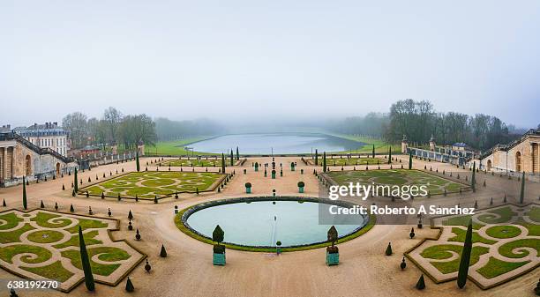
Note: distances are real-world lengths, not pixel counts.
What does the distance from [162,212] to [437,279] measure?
28402mm

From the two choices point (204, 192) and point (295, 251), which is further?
point (204, 192)

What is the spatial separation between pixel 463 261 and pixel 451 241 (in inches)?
311

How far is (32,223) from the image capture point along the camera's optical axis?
37.7 metres

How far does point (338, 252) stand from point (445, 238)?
33.1 feet

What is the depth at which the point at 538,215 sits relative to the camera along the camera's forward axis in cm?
3697

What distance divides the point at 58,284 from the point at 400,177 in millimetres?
51786

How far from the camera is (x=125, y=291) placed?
24.1 meters

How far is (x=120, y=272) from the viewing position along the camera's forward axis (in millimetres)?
26312

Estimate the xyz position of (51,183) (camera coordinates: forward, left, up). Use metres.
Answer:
(60.66, 34.14, -5.52)

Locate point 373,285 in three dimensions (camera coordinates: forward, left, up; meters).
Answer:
(24.73, -6.61, -8.77)

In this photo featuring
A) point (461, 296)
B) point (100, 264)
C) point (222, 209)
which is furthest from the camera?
point (222, 209)

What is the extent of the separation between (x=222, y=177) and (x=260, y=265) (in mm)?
37770

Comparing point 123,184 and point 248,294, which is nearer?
point 248,294

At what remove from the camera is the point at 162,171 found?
241ft

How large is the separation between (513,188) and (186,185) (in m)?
45.0

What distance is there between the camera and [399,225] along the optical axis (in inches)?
1438

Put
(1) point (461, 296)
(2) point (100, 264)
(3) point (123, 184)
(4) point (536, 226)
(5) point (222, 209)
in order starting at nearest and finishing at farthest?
(1) point (461, 296)
(2) point (100, 264)
(4) point (536, 226)
(5) point (222, 209)
(3) point (123, 184)

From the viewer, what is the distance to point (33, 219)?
39188 millimetres

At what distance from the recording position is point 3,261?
28.1 metres

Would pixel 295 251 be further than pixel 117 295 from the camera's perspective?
Yes

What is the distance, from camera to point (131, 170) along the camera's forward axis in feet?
248

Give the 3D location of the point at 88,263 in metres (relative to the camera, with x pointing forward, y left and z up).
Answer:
(23.95, 11.19, -7.08)
